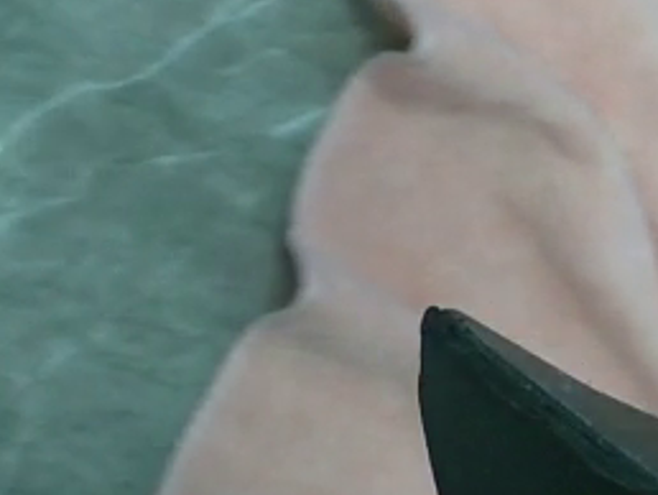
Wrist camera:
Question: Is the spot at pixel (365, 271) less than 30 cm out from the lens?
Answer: No.

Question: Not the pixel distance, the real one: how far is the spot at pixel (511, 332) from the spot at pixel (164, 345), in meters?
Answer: About 0.135 m, straight-line.

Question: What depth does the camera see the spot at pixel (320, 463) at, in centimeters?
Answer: Maybe 35.9 cm.

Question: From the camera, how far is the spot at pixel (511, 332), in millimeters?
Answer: Looks like 393 mm.

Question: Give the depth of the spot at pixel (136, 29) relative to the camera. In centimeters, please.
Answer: About 33.2 cm.

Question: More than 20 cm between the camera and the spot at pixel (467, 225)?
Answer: Yes.

